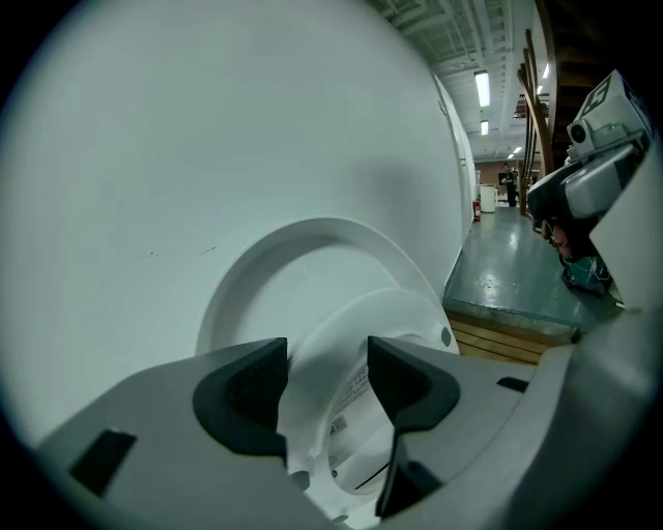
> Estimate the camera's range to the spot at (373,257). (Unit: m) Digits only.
0.236
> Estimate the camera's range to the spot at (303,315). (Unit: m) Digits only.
0.180
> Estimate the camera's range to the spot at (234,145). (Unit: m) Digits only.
0.141
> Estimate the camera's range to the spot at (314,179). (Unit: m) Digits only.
0.218
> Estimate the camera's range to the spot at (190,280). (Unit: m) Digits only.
0.132
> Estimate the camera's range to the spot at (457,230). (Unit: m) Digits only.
1.022
